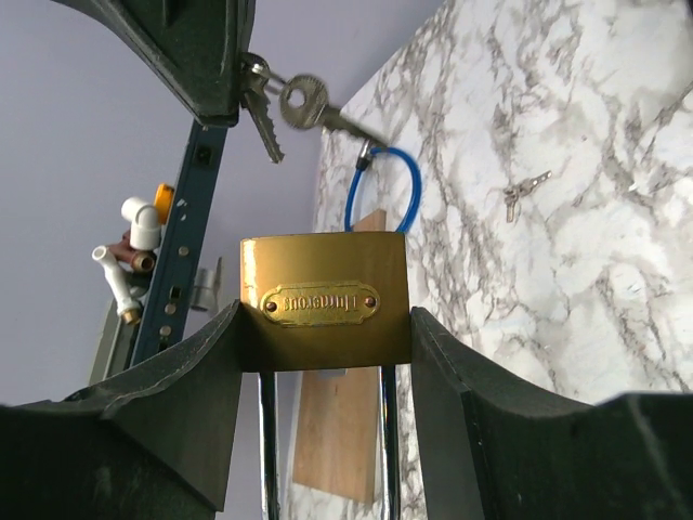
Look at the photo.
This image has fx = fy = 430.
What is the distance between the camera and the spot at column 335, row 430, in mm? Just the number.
657

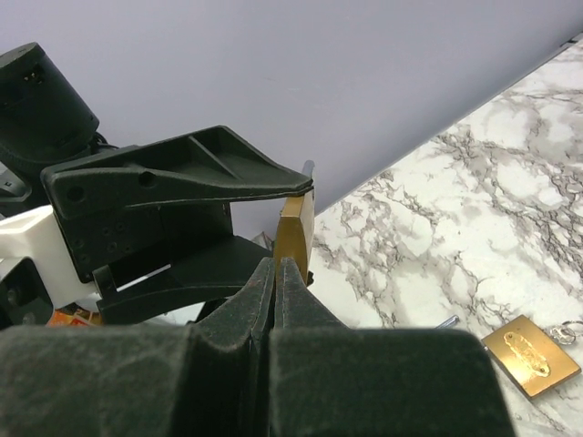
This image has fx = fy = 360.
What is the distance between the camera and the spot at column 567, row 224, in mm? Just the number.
414

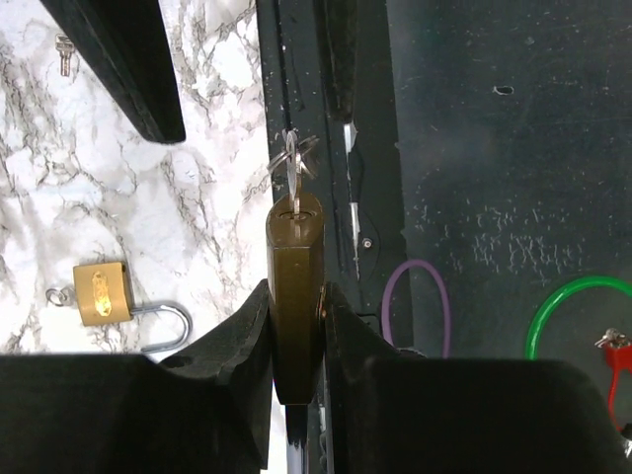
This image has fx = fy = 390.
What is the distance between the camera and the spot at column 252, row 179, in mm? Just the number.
435

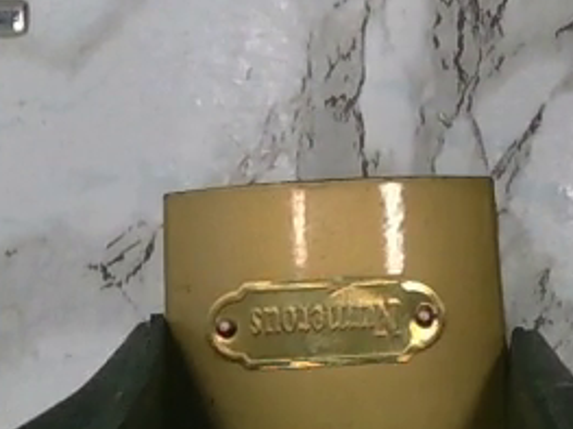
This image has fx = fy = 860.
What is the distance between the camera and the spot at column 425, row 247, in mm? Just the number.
131

